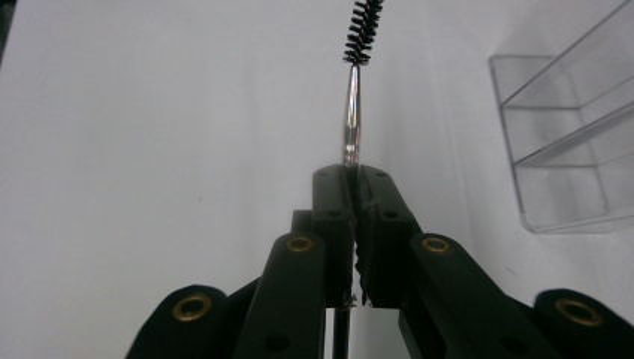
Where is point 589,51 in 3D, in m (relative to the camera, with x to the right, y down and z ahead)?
(0.198, -0.093, 0.233)

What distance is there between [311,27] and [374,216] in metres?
0.188

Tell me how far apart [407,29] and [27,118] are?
0.251 m

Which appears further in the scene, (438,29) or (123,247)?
(438,29)

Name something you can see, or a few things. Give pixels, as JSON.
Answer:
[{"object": "brush", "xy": [353, 112]}]

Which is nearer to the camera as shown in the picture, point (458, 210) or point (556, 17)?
point (458, 210)

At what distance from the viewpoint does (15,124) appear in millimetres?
191

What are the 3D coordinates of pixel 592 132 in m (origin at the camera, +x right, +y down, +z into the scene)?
(0.131, -0.023, 0.152)

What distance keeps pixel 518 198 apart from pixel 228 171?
17.6 centimetres

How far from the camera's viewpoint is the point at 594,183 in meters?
0.193

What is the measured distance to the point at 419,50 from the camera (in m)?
0.225

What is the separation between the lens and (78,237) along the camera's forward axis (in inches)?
6.88

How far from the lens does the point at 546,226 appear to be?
0.624 ft

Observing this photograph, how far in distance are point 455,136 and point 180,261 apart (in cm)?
18.1

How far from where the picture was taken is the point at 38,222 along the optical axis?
0.176 metres

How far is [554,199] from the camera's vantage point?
0.192 metres

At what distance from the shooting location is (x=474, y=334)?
0.049 metres

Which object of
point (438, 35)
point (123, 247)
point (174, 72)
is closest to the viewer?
point (123, 247)
